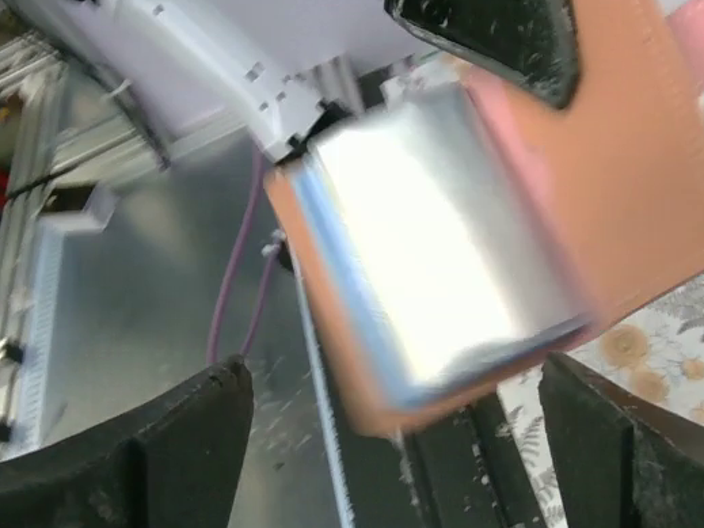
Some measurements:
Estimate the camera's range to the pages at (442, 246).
7 inches.

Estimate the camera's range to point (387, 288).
7 inches.

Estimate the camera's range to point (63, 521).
3 inches.

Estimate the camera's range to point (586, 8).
6 inches.

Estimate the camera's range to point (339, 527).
19 inches.

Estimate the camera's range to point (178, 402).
4 inches.

